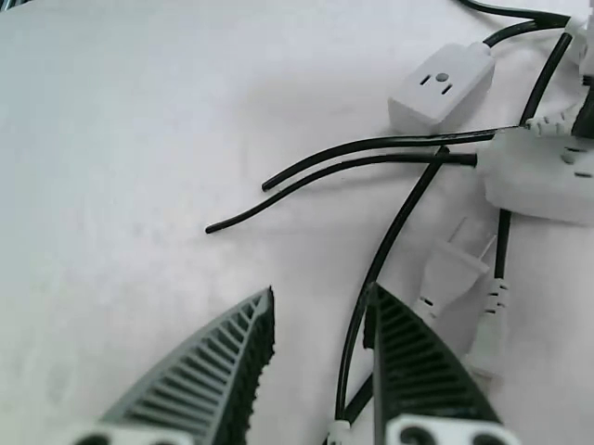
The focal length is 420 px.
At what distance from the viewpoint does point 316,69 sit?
272 mm

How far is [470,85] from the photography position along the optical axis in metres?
0.209

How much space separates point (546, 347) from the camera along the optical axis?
6.53 inches

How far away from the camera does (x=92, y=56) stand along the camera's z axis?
36.2 centimetres

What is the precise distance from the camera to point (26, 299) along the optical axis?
0.259m

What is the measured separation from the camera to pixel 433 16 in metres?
0.262

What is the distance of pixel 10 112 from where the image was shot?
0.361 meters

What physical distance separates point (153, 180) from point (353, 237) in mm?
140

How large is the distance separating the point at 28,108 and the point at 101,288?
0.208 m

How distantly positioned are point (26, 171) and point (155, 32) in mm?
150

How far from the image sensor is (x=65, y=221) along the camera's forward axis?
28.0 centimetres

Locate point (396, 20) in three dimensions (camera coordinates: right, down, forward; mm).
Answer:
(62, -129, 270)

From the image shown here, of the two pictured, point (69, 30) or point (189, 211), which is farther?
point (69, 30)

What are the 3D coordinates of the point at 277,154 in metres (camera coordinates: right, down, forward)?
(-0.013, -0.041, 0.249)

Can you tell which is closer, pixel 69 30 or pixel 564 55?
pixel 564 55

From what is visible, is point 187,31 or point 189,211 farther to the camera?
point 187,31

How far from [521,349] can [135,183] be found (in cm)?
23.7

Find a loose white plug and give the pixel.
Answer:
[450,273]

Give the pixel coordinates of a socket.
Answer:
(441,83)
